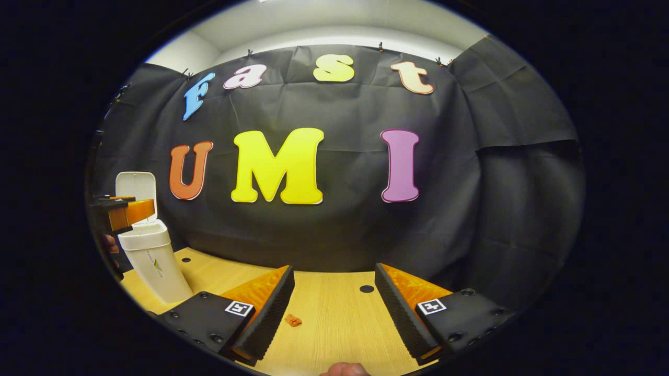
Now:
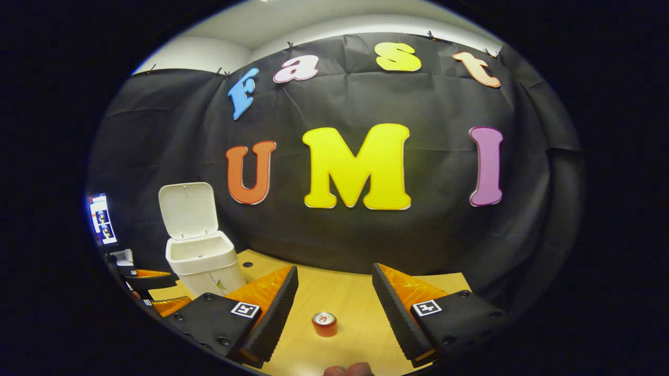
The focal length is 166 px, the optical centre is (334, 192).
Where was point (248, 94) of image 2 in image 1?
[200, 97]
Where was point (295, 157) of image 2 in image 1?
[226, 156]
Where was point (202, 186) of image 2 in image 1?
[147, 175]
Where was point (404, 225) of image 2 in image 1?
[318, 219]
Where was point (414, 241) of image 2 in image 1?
[329, 234]
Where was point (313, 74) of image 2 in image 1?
[256, 83]
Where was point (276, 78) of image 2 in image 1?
[225, 84]
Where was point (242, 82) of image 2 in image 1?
[198, 85]
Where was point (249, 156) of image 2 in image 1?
[190, 154]
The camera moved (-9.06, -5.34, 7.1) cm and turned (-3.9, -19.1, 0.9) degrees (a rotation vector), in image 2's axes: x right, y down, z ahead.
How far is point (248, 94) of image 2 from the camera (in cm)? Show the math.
Match in image 1: (200, 97)
Lens distortion: too large to triangulate
Depth ≈ 62.5 cm
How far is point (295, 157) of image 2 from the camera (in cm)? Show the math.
Match in image 1: (226, 156)
Lens distortion: too large to triangulate
Depth ≈ 57.6 cm
